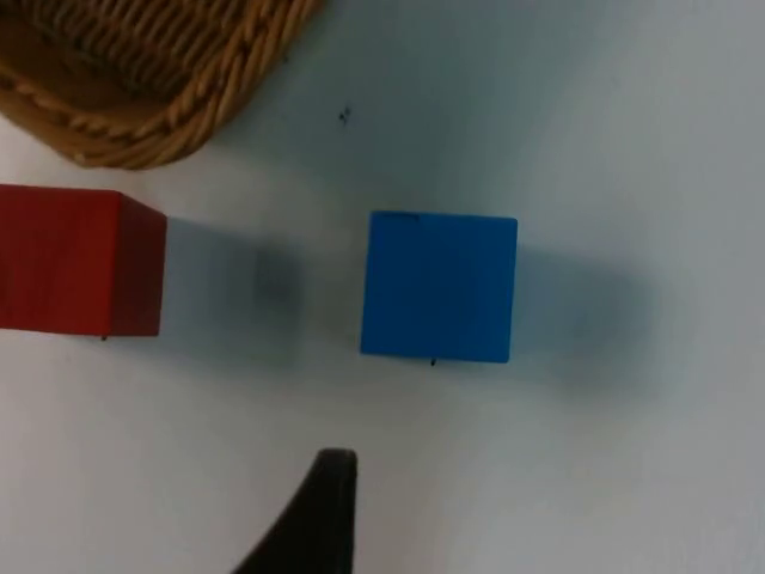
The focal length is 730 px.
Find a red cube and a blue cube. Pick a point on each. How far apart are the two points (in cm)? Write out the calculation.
Red cube: at (80, 250), depth ≈ 24.7 cm
Blue cube: at (439, 269), depth ≈ 24.4 cm
Gap across the image ≈ 12.1 cm
Depth gap = 24.7 - 24.4 = 0.3 cm
Distance = √(gap across the image² + depth gap²) = √(12.1² + 0.3²) = 12.1 cm
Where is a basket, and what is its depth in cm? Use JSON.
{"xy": [126, 84], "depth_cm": 29.9}
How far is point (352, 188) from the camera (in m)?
0.298
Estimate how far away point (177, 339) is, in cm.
29.7
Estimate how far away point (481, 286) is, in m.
0.243
